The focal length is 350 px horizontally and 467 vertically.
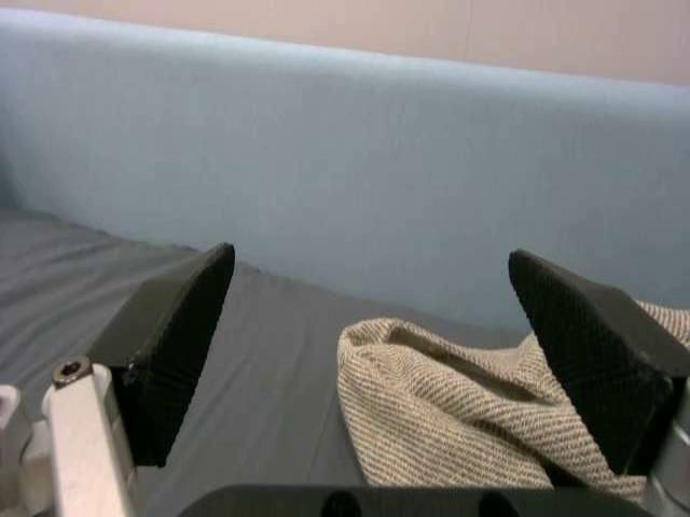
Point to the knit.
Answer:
(464, 409)

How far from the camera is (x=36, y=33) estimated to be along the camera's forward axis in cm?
54.1

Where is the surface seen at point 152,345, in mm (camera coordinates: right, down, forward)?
(-44, 15, 81)

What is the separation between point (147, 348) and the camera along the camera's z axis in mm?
80

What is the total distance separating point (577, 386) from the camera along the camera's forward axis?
94 millimetres

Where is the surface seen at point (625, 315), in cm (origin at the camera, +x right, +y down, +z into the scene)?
(7.2, 1.0, 8.7)

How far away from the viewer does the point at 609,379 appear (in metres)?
0.083

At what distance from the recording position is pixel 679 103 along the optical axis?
0.381 m

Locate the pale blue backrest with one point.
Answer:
[322,162]

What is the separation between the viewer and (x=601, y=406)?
0.086 m

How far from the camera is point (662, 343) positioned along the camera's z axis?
0.079m

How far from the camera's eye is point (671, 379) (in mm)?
70
